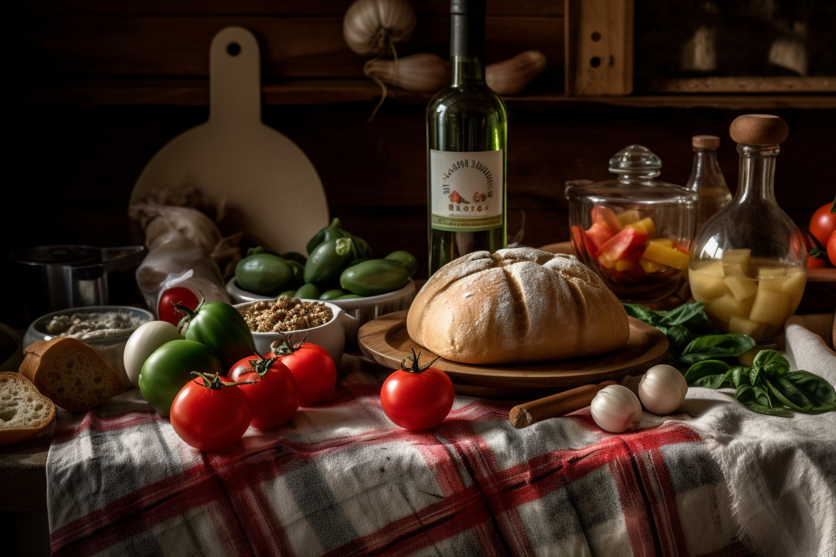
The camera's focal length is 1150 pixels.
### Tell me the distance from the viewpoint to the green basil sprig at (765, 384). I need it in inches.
38.9 in.

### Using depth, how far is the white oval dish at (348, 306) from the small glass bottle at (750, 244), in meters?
0.399 m.

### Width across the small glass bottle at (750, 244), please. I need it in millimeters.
106 mm.

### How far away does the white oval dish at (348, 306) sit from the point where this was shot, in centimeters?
114.4 cm.

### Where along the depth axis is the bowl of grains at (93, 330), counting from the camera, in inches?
41.6 in.

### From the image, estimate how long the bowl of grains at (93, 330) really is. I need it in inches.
4.6 in.

